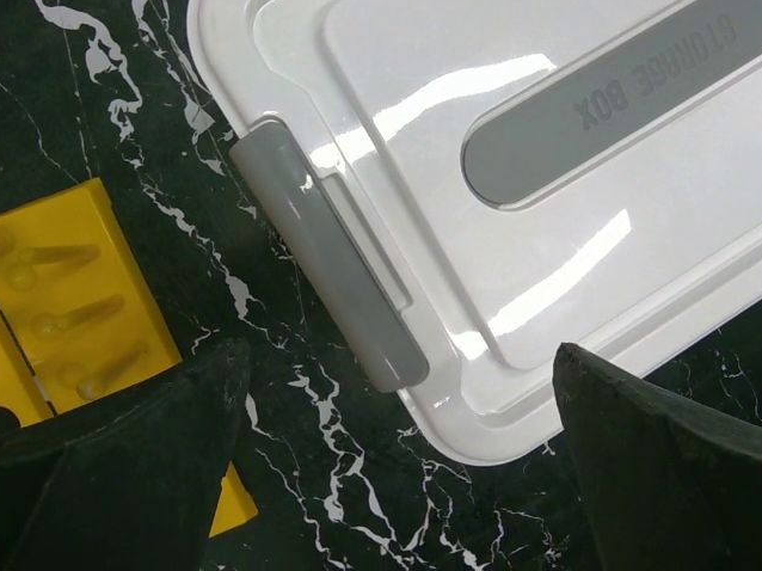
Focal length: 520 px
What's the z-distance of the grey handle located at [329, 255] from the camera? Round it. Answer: 18 cm
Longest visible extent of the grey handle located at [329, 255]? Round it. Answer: 10 cm
